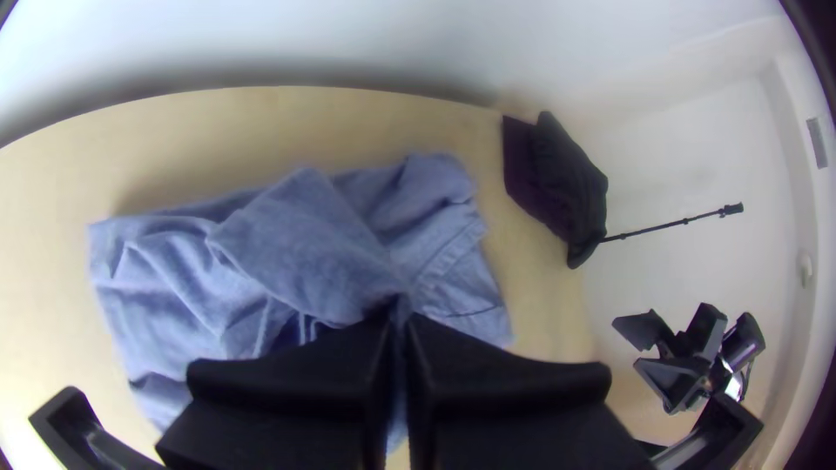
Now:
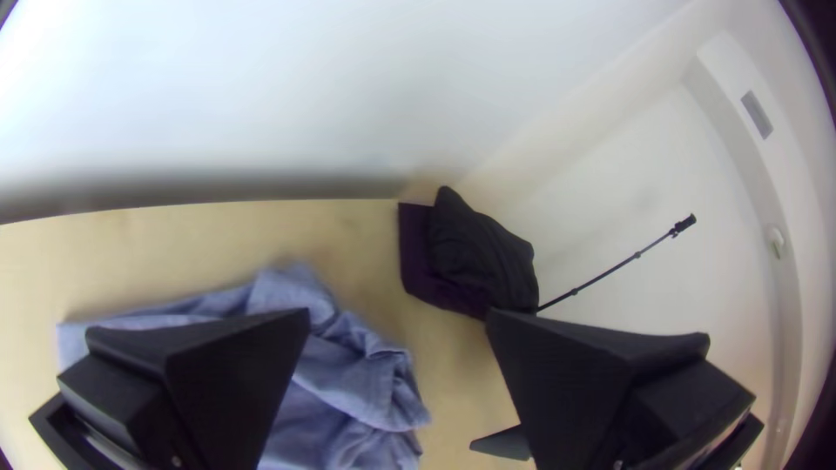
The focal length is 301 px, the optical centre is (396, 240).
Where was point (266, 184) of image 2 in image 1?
[381, 79]
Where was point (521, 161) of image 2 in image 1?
[599, 100]
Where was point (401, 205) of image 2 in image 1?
[505, 118]
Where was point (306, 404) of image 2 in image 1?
[438, 273]
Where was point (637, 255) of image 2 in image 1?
[685, 221]
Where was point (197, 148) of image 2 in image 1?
[329, 38]
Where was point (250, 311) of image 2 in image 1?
[400, 186]
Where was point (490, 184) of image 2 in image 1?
[567, 115]
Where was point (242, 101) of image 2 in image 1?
[385, 2]
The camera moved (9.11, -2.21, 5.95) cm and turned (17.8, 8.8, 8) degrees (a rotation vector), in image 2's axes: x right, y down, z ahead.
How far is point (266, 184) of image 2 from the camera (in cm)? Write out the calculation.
Same point in image 1: (381, 79)
Lens distortion: too large to triangulate
Depth ~ 49.0 cm
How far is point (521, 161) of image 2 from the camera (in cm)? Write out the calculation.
Same point in image 1: (599, 100)
Lens distortion: too large to triangulate
Depth ~ 108.7 cm
